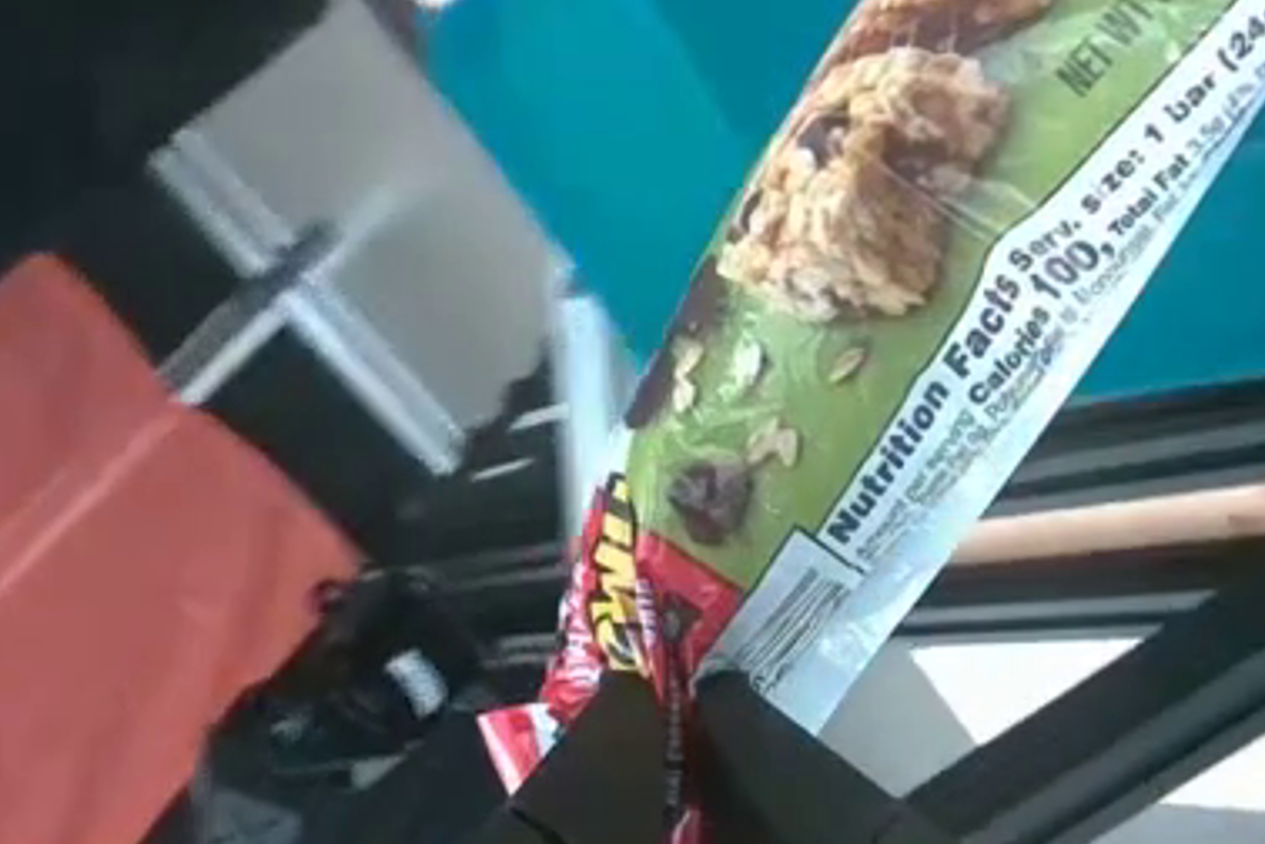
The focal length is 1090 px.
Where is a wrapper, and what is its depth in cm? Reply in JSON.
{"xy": [1035, 92], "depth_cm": 9.1}
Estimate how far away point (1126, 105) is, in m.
0.091
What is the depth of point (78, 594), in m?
1.748
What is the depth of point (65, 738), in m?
1.690
